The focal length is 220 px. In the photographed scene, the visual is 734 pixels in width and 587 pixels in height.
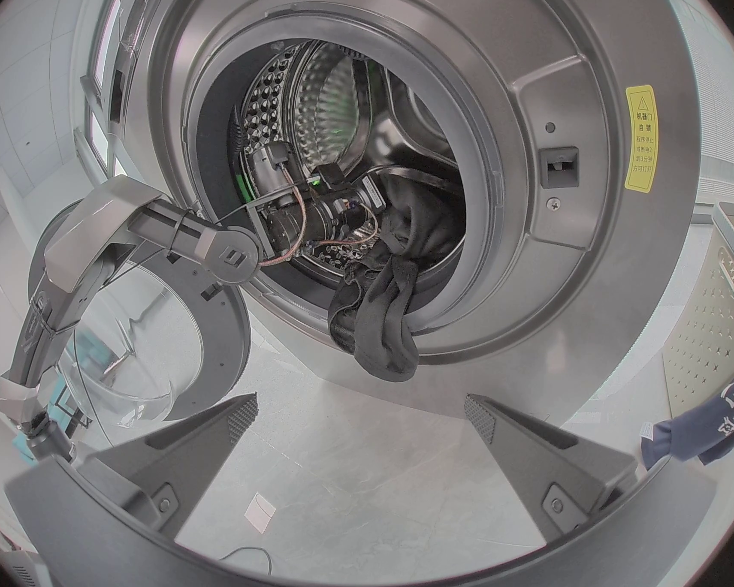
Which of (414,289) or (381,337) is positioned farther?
(414,289)

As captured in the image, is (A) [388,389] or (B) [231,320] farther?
(A) [388,389]

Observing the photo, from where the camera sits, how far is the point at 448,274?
0.23 meters

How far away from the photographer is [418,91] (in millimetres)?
86

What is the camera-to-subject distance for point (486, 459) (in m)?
0.34

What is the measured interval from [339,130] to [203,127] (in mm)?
300

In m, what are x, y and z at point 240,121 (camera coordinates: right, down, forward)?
(-0.146, -0.201, 0.194)

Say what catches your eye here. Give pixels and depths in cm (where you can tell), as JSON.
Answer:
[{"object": "machine", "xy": [364, 417], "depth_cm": 50.2}, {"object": "perforated basket", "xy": [715, 324]}]

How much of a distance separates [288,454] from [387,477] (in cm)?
27.0

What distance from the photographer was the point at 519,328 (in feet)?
0.59

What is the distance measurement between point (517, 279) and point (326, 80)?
470 mm

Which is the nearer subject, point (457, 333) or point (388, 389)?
point (457, 333)

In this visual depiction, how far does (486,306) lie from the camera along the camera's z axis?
18.1 cm

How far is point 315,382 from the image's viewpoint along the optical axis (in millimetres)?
635

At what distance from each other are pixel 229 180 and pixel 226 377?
34.6cm

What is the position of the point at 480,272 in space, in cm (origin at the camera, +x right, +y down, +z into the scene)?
(8.4, -1.5, 15.5)

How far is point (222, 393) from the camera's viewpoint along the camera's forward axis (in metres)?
0.38

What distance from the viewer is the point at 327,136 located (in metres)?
0.40
